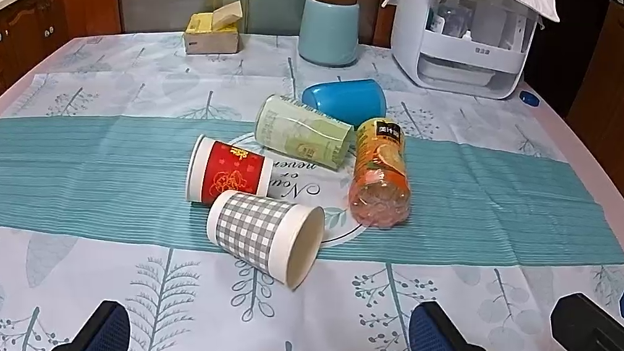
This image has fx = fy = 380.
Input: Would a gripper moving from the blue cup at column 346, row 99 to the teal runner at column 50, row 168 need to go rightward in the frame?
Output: no
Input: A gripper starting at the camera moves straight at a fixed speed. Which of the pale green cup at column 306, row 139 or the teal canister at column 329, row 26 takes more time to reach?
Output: the teal canister
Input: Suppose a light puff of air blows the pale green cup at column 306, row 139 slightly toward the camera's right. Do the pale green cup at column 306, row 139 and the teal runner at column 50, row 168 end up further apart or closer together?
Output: further apart
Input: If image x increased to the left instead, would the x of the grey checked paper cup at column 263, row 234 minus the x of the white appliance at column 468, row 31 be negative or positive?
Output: positive
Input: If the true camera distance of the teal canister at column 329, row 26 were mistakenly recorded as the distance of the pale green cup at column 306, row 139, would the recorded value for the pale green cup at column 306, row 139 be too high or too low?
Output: too high
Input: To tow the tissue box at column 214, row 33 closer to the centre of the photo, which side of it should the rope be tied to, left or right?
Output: right
